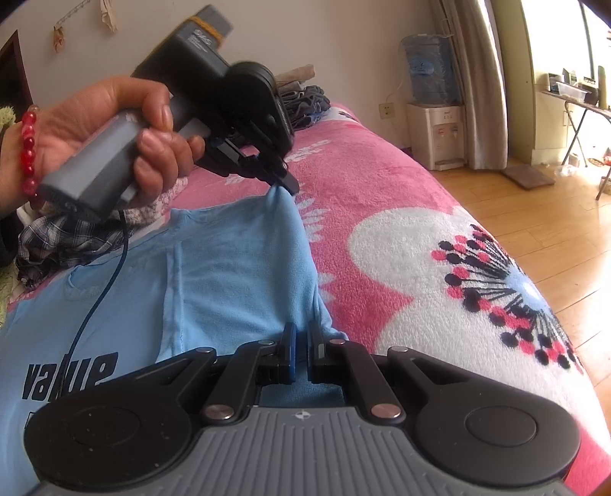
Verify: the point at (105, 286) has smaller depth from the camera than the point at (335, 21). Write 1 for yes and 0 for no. 1
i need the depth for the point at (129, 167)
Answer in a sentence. Along the camera's viewing axis, the point at (129, 167) is 128mm out.
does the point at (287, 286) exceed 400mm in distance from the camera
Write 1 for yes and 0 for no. 0
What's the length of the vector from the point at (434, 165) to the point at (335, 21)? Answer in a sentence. The actual distance between the point at (434, 165) and the point at (335, 21) is close to 940mm.
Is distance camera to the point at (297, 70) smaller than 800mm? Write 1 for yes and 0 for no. 1
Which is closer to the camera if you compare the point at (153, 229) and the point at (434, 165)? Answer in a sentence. Of the point at (153, 229) and the point at (434, 165), the shallower in depth is the point at (153, 229).
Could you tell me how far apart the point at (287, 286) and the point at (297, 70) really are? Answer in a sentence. The estimated distance from the point at (297, 70) to the point at (287, 286) is 526mm.
